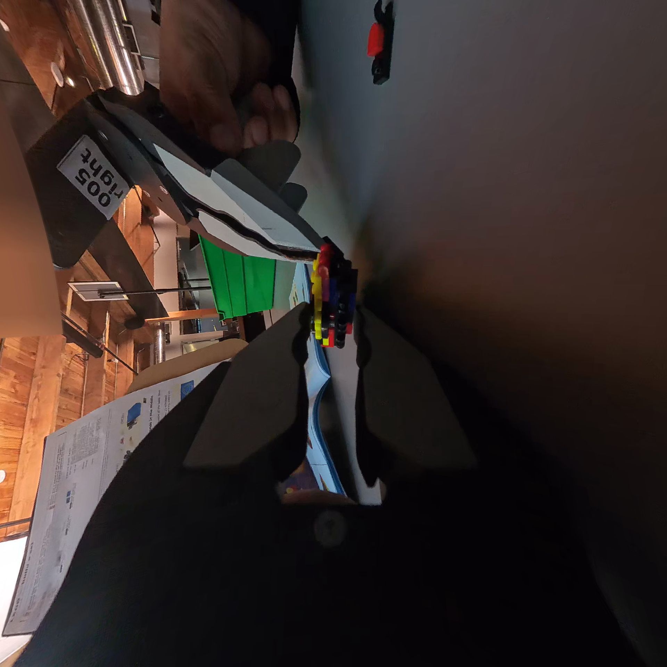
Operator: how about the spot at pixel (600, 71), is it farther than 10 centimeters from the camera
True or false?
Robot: False.
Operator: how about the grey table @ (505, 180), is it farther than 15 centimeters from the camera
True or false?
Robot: False.
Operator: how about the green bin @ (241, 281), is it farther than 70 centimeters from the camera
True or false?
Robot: False.
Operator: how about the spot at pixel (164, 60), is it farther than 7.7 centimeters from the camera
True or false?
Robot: True.
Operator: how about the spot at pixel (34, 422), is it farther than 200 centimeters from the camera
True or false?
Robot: True.
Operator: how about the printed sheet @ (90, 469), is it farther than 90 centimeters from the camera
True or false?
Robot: False.
